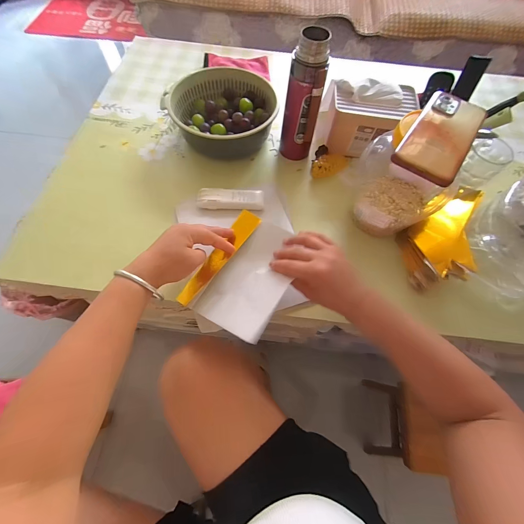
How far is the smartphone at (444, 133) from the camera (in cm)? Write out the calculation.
Opposite edges: (458, 98), (417, 176)
Physical span across the line of sight ≈ 11.5 cm
Span in pixels = √((458 − 417)² + (176 − 98)²) = 88 px
Focal length ≈ 260 px
Distance = focal length × physical span / span in pixels = 260 × 11.5 / 88 = 34.0 cm
